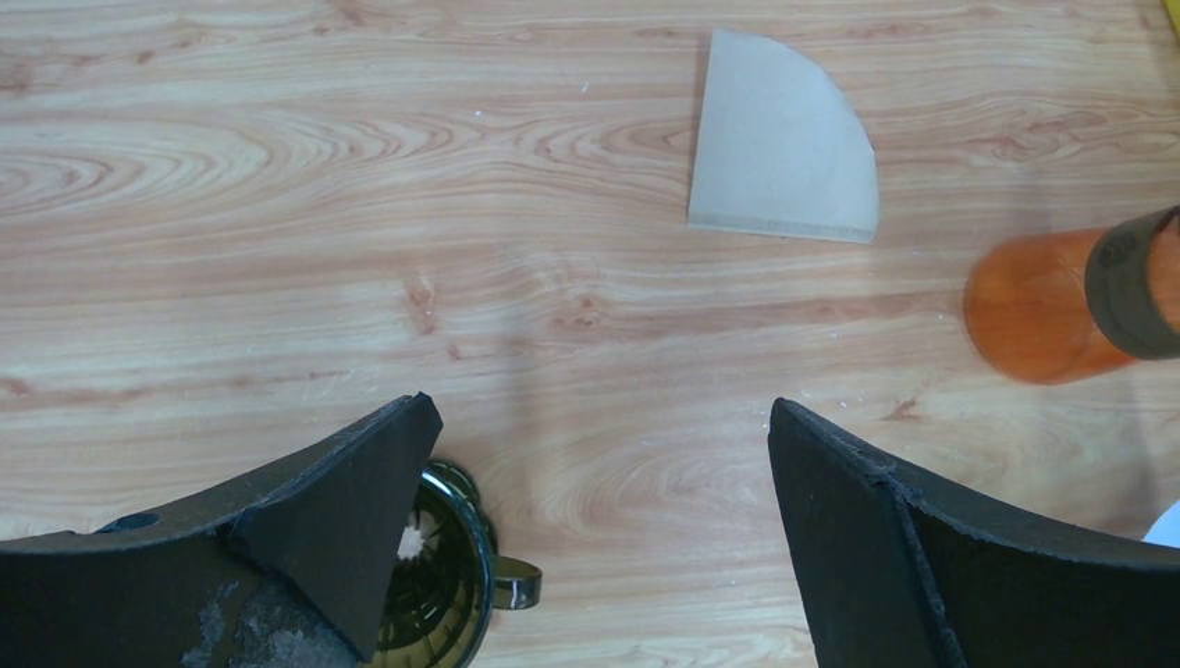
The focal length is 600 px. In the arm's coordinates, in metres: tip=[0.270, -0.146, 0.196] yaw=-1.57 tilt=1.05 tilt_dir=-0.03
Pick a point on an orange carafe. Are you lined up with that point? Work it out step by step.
Orange carafe: at (1059, 298)
Spot straight below the gripper: (570, 423)
Offset right in the image ≈ 0.245 m
Offset up in the image ≈ 0.065 m
Image right, in the arm's axes = (cos(yaw), sin(yaw)) = (cos(-1.57), sin(-1.57)) = (0.001, -1.000)
Image up, in the arm's axes = (-sin(yaw), cos(yaw)) = (1.000, 0.001)
Move = offset right × image right + offset up × image up = 0.245 × (0.001, -1.000) + 0.065 × (1.000, 0.001) = (0.065, -0.245) m
Goal = tip + move = (0.270, -0.146) + (0.065, -0.245) = (0.335, -0.391) m
Distance to move = √(0.065² + (-0.245)²) = 0.253 m
Lined up (within 0.02 m)? 0.253 ≥ 0.02, so no
